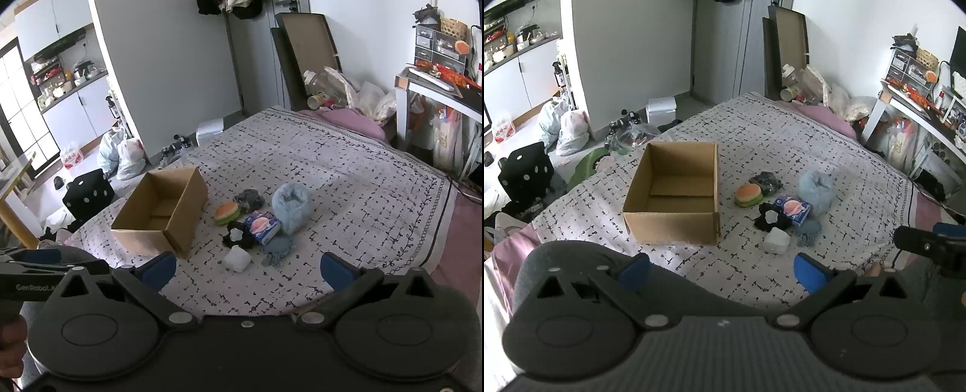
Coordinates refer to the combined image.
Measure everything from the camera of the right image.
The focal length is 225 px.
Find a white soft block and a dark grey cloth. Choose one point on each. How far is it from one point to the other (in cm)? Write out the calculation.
White soft block: pixel (776, 240), depth ≈ 38.4 cm
Dark grey cloth: pixel (766, 181), depth ≈ 47.4 cm
Offset in the image plane ≈ 11.1 cm
Depth offset = 47.4 - 38.4 = 9.0 cm
Distance = √(offset in the image plane² + depth offset²) = √(11.1² + 9.0²) = 14.3 cm
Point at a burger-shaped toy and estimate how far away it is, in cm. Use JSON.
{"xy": [749, 196], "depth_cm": 45.2}
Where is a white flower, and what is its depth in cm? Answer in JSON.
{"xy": [769, 217], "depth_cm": 41.7}
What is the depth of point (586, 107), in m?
1.128
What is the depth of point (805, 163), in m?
0.579
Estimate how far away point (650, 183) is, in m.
0.483
